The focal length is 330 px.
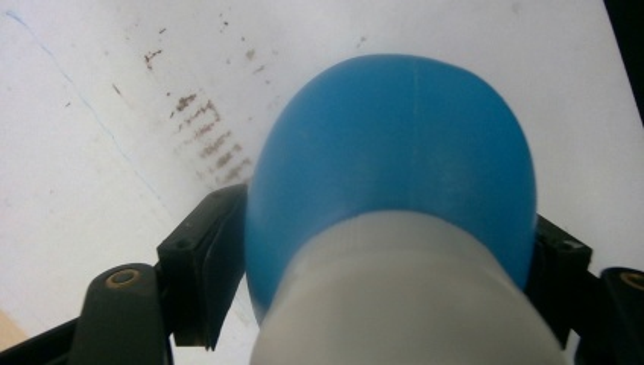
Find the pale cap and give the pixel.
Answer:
[403,297]

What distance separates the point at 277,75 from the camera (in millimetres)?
206

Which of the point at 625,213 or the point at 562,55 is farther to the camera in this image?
the point at 625,213

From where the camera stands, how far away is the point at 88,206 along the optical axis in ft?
0.822

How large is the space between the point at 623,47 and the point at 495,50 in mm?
69

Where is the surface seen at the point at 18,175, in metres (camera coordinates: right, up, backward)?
(-0.230, 0.005, -0.248)

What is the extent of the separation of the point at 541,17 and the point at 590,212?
5.04 inches

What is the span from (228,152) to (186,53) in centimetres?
6.7

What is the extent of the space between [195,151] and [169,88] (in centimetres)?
4.3

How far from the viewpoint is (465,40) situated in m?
0.190

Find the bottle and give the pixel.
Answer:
[394,175]

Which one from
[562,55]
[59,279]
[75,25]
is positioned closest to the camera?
[562,55]

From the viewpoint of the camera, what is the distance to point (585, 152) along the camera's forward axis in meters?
0.204

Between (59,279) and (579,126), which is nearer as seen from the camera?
(579,126)

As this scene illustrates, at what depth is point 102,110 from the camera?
8.84 inches

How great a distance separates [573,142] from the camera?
0.202 metres

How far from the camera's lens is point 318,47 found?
0.199 meters

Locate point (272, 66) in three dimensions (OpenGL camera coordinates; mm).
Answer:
(-31, 72, -204)

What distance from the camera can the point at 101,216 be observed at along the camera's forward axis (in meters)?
0.253
